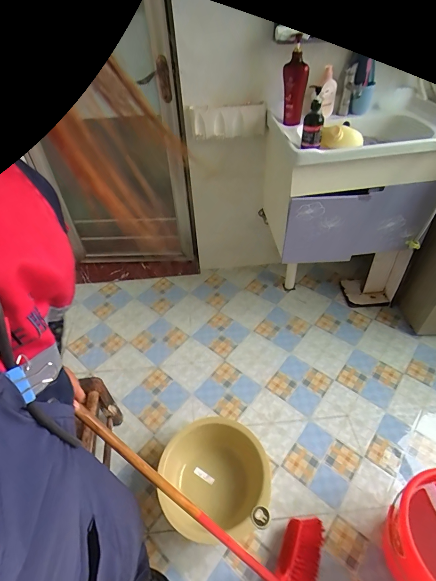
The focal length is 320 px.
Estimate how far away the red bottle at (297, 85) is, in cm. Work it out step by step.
Edges: (300, 32), (289, 126)
Physical span ≈ 36.8 cm
Apparent span = √((300 − 289)² + (126 − 32)²) = 95 px
Depth = focal length × physical span / apparent span = 320 × 36.8 / 95 = 124.0 cm
